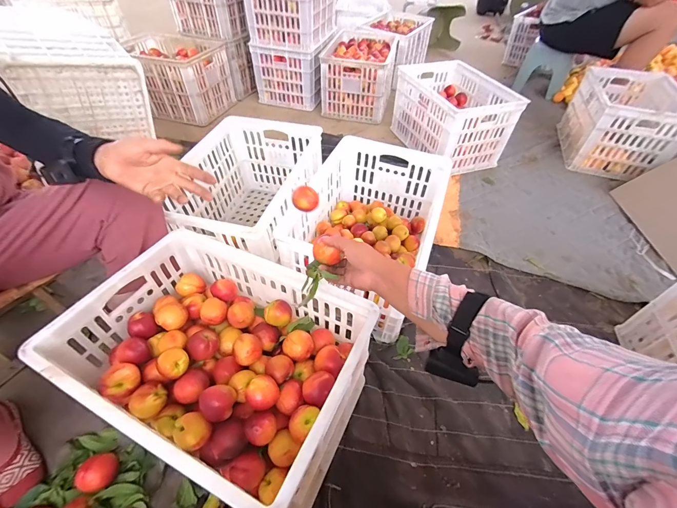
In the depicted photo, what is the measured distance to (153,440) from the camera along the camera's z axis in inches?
16.19

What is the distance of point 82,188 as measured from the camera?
0.598 m

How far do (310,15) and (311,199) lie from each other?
1.230 m

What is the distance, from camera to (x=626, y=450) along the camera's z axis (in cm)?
17.7

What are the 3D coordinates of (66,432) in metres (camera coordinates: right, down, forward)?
(-0.595, 0.392, 0.678)

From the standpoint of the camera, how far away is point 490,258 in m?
1.038

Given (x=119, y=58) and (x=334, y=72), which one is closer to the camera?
(x=119, y=58)

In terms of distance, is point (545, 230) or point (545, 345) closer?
point (545, 345)

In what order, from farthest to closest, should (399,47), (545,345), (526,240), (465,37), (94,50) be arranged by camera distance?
(465,37) > (399,47) > (526,240) > (94,50) > (545,345)

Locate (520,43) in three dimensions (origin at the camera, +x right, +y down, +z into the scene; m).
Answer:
(1.205, -1.395, 2.049)

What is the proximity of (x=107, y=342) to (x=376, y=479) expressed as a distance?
0.615 meters

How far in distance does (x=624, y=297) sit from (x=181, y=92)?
1894 millimetres

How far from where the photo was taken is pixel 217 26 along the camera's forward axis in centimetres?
146.8

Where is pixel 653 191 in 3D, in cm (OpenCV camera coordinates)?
(114.8, -22.9, 112.6)

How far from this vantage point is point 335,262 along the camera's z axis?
54.9 cm

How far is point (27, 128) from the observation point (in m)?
0.546

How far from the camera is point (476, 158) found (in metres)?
1.348

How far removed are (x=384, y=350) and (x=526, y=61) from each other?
2077mm

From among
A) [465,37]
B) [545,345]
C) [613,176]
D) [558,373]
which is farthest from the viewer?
[465,37]

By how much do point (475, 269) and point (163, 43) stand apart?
1.794 meters

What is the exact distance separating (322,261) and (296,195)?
16.2 centimetres

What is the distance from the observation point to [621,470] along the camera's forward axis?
179 mm

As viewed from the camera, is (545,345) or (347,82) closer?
(545,345)
